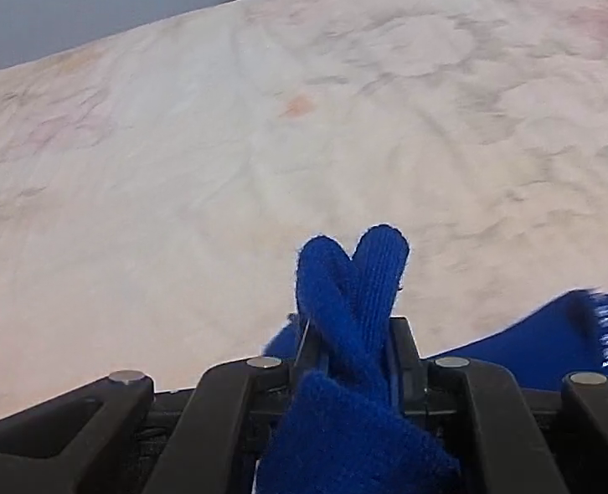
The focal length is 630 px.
**Does the camera see the point at (x=134, y=409) at a greater distance than the point at (x=203, y=347)? (Y/N)**
N

**Can you tell if the point at (x=573, y=131) is closer to the camera than the point at (x=31, y=50)? (Y/N)**
Y

**Please tell me the depth of the point at (x=261, y=48) as seen from the camera.**
476 millimeters

